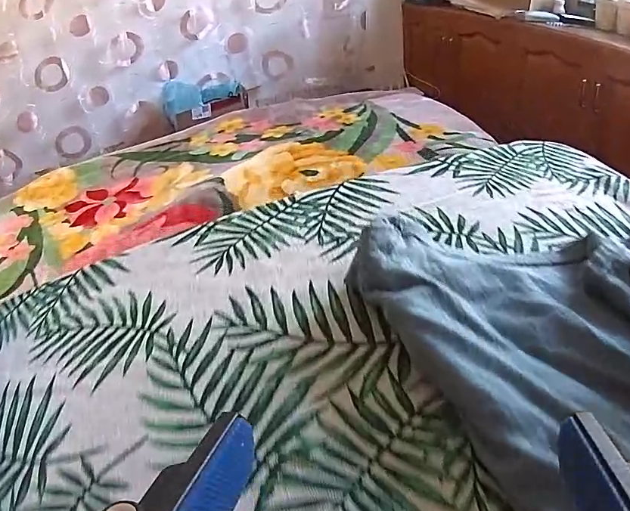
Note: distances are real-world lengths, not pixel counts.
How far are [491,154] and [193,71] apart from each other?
1.652 m

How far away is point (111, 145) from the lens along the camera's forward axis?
1.748m

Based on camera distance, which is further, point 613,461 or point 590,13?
point 590,13

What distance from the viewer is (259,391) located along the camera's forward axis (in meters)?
0.209

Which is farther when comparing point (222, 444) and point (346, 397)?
point (346, 397)

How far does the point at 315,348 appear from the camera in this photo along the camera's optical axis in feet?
0.741

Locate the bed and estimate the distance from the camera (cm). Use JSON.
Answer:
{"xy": [280, 323], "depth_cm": 24.3}

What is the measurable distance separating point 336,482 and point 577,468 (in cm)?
10.6

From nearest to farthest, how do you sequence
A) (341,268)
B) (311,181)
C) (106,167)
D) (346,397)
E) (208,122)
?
(346,397), (341,268), (311,181), (106,167), (208,122)

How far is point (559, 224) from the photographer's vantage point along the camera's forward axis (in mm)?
286

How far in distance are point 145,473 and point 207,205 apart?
727mm

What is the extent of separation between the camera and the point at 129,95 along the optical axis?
169.0 cm

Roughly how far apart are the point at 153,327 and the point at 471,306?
0.173 metres

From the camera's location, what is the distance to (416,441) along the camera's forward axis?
0.177m

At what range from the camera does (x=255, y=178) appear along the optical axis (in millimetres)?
951

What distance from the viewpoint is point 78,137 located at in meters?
1.673

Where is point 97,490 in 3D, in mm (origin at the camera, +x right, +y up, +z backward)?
(-102, -99, -174)

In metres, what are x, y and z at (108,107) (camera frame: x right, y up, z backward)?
(-0.838, 0.591, -1.673)
